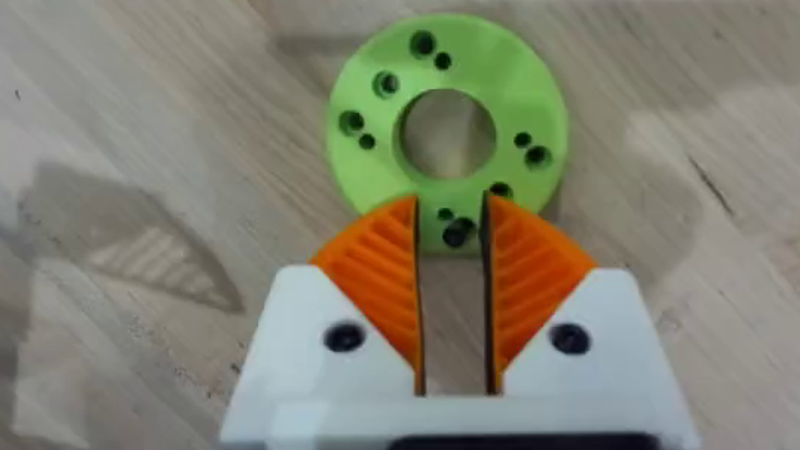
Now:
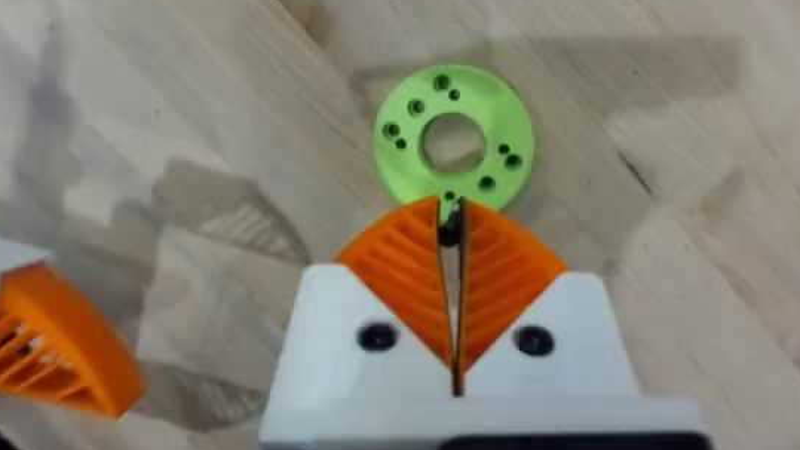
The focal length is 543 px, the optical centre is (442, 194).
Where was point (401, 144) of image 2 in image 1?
[368, 141]
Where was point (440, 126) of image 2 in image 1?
[423, 114]
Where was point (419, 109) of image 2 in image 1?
[391, 86]
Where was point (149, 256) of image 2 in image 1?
[20, 298]
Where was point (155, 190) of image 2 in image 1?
[21, 206]
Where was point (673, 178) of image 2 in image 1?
[767, 194]
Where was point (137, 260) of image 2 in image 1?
[4, 304]
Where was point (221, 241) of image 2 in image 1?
[118, 277]
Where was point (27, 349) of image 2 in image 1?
out of view
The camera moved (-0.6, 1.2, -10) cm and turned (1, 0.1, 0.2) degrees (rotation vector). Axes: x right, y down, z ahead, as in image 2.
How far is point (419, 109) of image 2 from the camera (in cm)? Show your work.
Match in image 1: (391, 86)
Lens distortion: small
Corrected for the turn = (391, 86) rotated by (-1, -0.1, -0.2) degrees = (390, 96)
Parallax in x = 390 - 419 = -29 px
Pixels from centre = 390 - 442 = -52 px
Depth = (focal length × move right - pixels from centre × move ahead) / parallax = (543 × (-0.6) - (-52) × (-10)) / (-29) = (-325.8 - 520) / (-29) = -845.8 / (-29) = 29.2 cm
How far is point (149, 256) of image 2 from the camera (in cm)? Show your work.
Match in image 1: (20, 298)
Lens distortion: small
Corrected for the turn = (20, 298) rotated by (-1, -0.1, -0.2) degrees = (17, 309)
Parallax in x = 17 - 149 = -132 px
Pixels from centre = 17 - 442 = -425 px
Depth = (focal length × move right - pixels from centre × move ahead) / parallax = (543 × (-0.6) - (-425) × (-10)) / (-132) = (-325.8 - 4250) / (-132) = -4575.8 / (-132) = 34.7 cm
